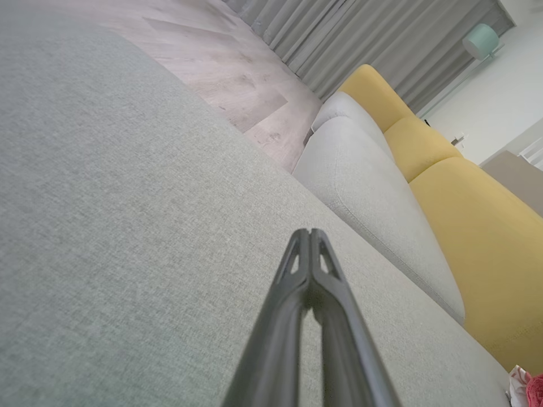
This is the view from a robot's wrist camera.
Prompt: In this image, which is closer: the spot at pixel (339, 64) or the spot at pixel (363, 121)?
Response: Pretty sure it's the spot at pixel (363, 121).

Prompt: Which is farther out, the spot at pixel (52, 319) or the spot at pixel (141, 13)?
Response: It's the spot at pixel (141, 13).

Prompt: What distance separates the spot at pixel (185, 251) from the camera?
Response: Estimated at 0.19 metres.

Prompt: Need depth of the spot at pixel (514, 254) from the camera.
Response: Roughly 0.73 metres from the viewpoint.

